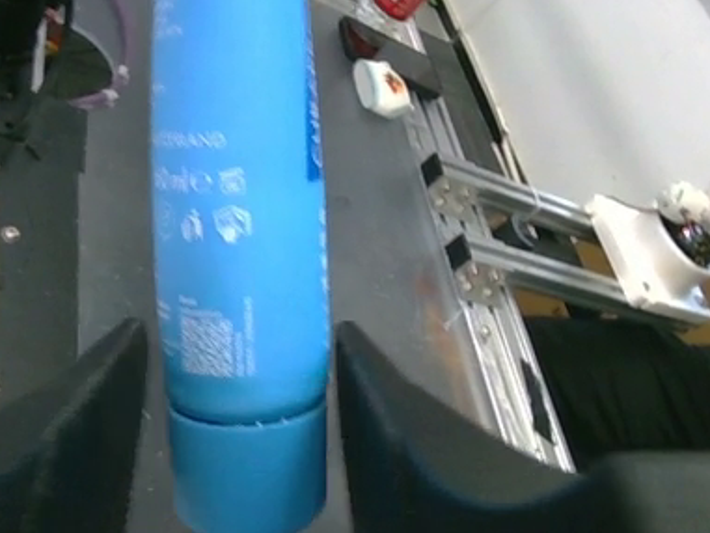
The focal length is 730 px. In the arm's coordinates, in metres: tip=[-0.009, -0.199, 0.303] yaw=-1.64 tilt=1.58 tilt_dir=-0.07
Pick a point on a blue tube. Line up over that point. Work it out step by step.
Blue tube: pixel (235, 123)
Spot straight below the gripper: (239, 336)
Gap right in the image: about -0.026 m
Gap up in the image: about 0.003 m
Image right, in the arm's axes = (cos(yaw), sin(yaw)) = (cos(-1.64), sin(-1.64)) = (-0.069, -0.998)
Image up, in the arm's axes = (-sin(yaw), cos(yaw)) = (0.998, -0.069)
Move = gap right * image right + gap up * image up = -0.026 * (-0.069, -0.998) + 0.003 * (0.998, -0.069) = (0.005, 0.026) m
Target = tip + move = (-0.009, -0.199) + (0.005, 0.026) = (-0.004, -0.173) m
Length of the move = sqrt(0.005^2 + 0.026^2) = 0.026 m
Lined up already (within 0.02 m)? 0.026 >= 0.02, so no
